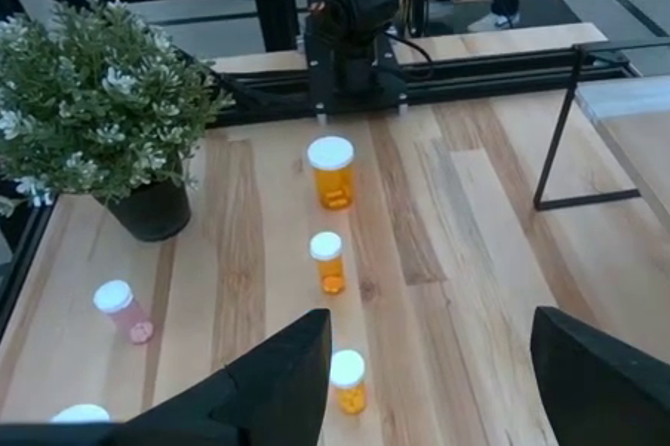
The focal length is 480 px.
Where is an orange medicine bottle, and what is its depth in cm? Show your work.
Position in the image: (331, 148)
Edges: (330, 137), (330, 208)
Size in the image = 208 - 137 = 71 px
Actual size ≈ 7.5 cm
Distance from the camera = focal length * actual size / size in the image = 480 * 7.5 / 71 = 50.7 cm
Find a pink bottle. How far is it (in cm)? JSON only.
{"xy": [113, 298], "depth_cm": 37.6}
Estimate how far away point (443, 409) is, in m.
0.377
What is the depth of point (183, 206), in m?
0.492
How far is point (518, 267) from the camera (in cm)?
46.6
